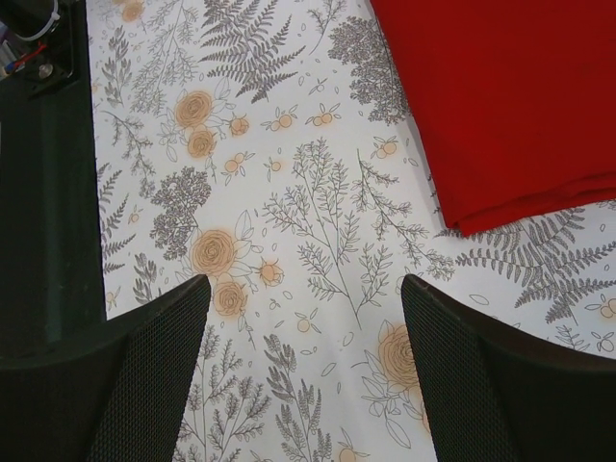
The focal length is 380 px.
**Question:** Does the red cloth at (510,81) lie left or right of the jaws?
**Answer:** right

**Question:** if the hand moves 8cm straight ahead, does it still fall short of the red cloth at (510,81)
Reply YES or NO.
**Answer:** YES.

